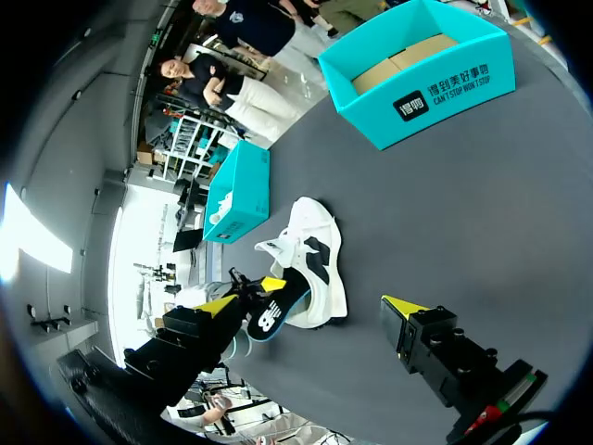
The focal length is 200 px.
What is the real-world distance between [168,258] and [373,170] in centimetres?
433.3

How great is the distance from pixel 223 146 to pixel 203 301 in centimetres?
399.2

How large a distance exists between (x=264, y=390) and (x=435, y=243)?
741mm

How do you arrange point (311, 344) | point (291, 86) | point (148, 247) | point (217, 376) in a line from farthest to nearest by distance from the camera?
1. point (148, 247)
2. point (291, 86)
3. point (217, 376)
4. point (311, 344)

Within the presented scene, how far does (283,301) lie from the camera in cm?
30.4

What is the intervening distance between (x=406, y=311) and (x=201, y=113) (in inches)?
138.47

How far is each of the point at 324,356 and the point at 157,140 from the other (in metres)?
4.210

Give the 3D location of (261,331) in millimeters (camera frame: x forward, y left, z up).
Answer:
(254, 73, -153)

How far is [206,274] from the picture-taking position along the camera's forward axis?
1211 millimetres

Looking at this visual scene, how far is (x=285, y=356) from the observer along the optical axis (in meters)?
0.472

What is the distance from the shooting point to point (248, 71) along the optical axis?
3567mm

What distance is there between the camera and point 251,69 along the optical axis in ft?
11.655

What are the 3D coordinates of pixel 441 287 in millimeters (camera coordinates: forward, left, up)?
(244, -204, -93)

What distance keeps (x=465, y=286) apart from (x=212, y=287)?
0.506 meters

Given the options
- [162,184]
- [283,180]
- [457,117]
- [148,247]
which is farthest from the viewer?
[162,184]

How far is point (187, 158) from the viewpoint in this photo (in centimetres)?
333.0

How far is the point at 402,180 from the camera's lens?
32.5cm

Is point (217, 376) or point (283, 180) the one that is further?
point (217, 376)

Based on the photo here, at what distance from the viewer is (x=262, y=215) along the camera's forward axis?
630 millimetres

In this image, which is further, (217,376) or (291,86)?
(291,86)

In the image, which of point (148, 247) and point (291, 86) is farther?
point (148, 247)

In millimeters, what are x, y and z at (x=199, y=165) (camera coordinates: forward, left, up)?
(3766, 2547, 1436)

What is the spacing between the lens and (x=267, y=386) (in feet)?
1.690
